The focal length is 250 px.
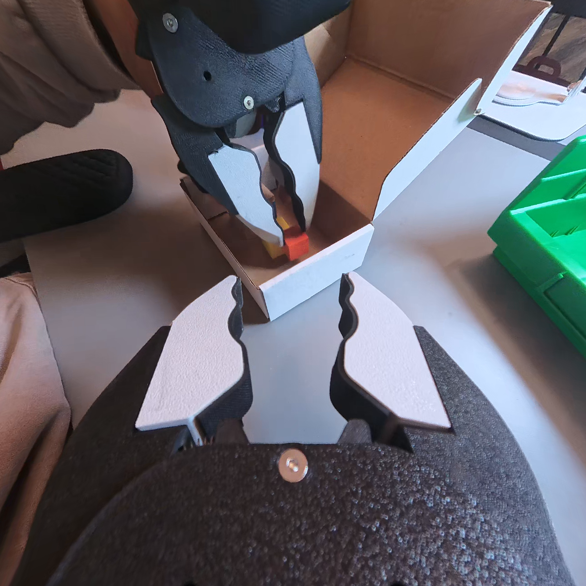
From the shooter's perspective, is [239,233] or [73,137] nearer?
[239,233]

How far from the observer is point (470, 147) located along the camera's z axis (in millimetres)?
329

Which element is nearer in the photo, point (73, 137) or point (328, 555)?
point (328, 555)

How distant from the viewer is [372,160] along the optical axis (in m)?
0.206

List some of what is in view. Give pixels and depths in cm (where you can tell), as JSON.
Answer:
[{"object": "box", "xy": [317, 279], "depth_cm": 20.2}, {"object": "green bin", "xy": [545, 222]}, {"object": "pale table", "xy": [412, 317]}, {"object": "yellow cube", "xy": [274, 248]}]

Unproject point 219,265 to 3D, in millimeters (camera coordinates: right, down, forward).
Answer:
(-74, -28, 249)

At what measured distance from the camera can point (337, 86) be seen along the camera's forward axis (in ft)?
0.771

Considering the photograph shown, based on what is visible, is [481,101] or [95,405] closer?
[95,405]

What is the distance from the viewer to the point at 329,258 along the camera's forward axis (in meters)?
0.190

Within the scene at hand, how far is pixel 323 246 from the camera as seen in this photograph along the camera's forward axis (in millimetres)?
253

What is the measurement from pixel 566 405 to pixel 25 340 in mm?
410

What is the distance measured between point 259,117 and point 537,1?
0.167 metres

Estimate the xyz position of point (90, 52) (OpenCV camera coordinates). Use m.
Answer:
(-0.124, -0.147, 0.150)

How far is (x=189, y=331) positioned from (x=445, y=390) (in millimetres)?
83

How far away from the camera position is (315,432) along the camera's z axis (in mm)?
171

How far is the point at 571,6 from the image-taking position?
39.45 inches

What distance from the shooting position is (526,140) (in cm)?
33.2

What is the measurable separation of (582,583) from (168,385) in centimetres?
23.5
